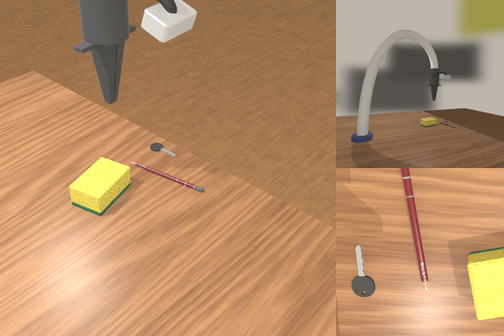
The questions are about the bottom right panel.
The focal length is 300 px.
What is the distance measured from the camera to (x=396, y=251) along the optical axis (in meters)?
0.298

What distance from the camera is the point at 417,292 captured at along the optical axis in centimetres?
30.6

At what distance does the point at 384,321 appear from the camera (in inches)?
12.68

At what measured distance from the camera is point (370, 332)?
32.8 cm

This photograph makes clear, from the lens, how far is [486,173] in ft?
0.867

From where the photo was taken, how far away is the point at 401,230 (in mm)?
292

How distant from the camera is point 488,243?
0.280 metres

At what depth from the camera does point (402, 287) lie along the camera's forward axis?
1.010 feet
